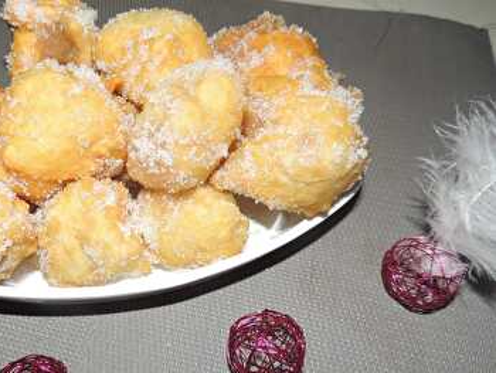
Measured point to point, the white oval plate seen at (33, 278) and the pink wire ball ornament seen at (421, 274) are 184 millimetres apart.
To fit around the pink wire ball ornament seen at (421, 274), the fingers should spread 35 millimetres.
